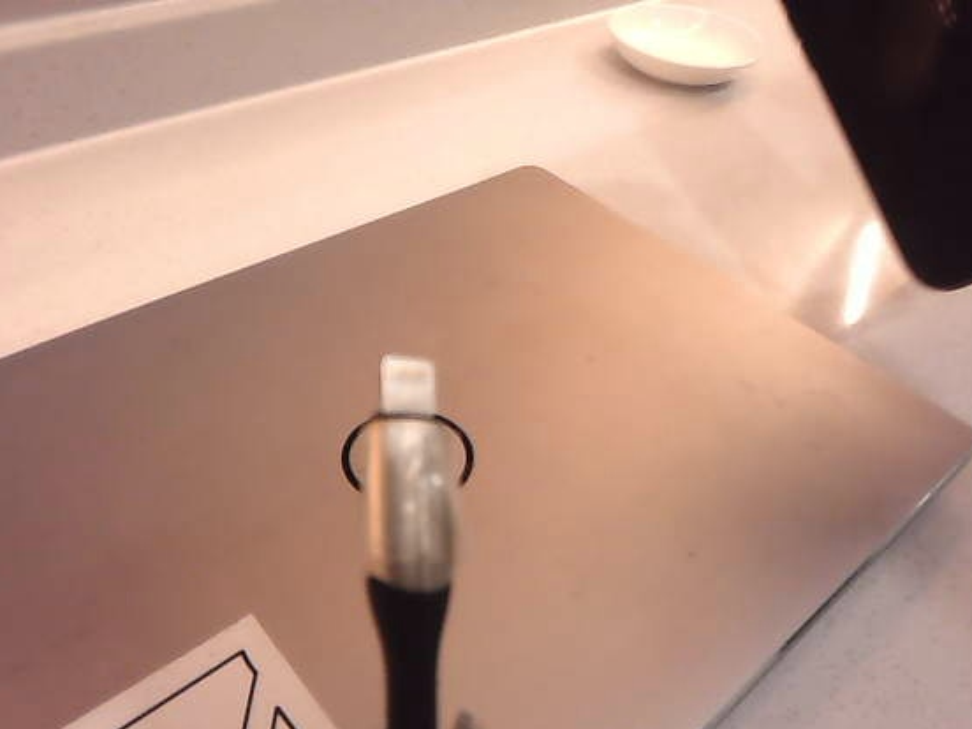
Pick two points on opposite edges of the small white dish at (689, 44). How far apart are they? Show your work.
Real size ≈ 9.8 cm
Opposite edges: (611, 34), (757, 54)
Size in the image = √((757 − 611)² + (54 − 34)²) = 147 px
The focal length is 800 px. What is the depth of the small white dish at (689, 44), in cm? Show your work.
Depth = focal length × real size ÷ size in the image = 800 × 9.8 ÷ 147 = 53.3 cm
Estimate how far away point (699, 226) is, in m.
0.393
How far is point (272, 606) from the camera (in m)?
0.206
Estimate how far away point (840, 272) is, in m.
0.374
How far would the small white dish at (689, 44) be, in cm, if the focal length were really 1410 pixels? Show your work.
Depth = focal length × real size ÷ size in the image = 1410 × 9.8 ÷ 147 = 94.0 cm
